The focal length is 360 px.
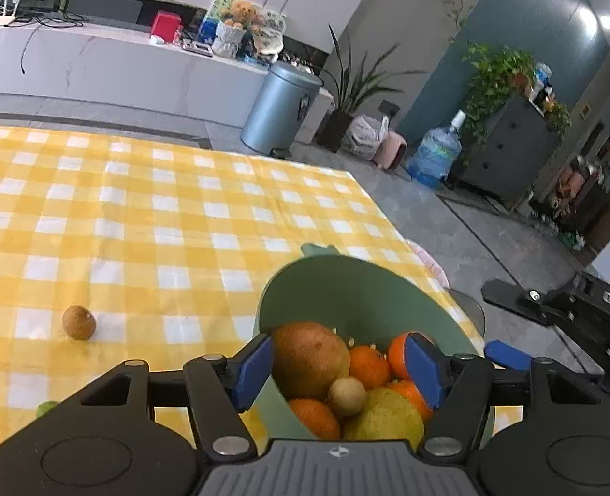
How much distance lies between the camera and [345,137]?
6.936ft

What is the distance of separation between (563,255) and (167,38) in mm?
4091

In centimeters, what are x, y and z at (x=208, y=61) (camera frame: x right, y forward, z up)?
(-45.6, 144.6, 84.3)

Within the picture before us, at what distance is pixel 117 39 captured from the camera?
120.5 cm

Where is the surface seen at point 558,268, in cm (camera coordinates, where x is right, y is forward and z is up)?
(230.3, 270.0, -17.8)

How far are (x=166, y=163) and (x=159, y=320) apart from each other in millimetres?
254

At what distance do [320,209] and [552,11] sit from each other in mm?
3186

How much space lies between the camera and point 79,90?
1.27 metres

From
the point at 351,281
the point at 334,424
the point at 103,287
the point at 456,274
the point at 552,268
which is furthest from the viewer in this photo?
the point at 552,268

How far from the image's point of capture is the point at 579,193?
3929mm

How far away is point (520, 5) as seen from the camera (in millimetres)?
1926

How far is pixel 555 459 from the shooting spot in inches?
1.75

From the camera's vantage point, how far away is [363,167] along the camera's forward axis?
6.925 feet

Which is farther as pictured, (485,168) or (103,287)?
(485,168)

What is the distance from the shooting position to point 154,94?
145.5 centimetres

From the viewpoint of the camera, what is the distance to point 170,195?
40.4 centimetres

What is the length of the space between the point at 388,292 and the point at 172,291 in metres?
0.20

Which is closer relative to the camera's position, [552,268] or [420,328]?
[420,328]

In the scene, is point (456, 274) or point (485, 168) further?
point (485, 168)

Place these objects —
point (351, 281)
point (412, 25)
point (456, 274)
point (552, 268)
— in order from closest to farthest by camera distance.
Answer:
point (351, 281)
point (456, 274)
point (412, 25)
point (552, 268)

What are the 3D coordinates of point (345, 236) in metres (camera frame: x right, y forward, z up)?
(0.056, 0.502, 0.016)

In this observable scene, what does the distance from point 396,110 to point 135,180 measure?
231.1 cm

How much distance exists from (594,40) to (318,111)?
3.24 metres
